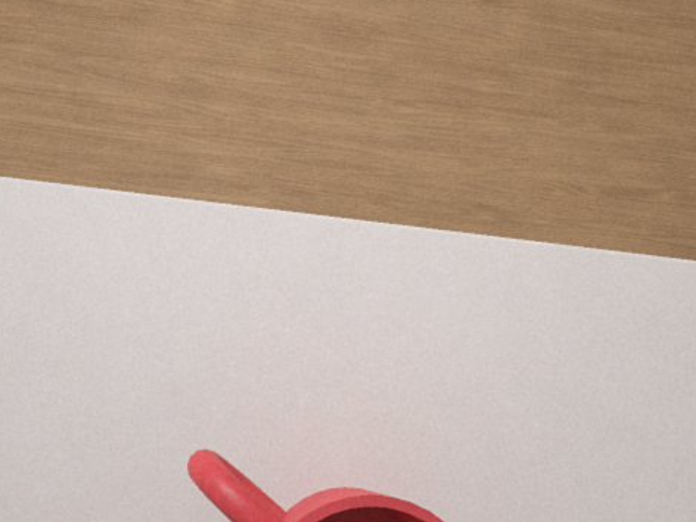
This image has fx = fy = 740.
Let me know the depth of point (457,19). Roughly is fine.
118 cm

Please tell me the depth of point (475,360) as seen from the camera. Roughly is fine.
32 cm

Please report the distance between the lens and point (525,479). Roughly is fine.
30 cm

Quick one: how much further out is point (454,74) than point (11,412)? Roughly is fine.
85 cm

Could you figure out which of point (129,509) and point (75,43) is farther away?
point (75,43)

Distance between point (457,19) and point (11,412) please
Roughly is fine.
103 cm

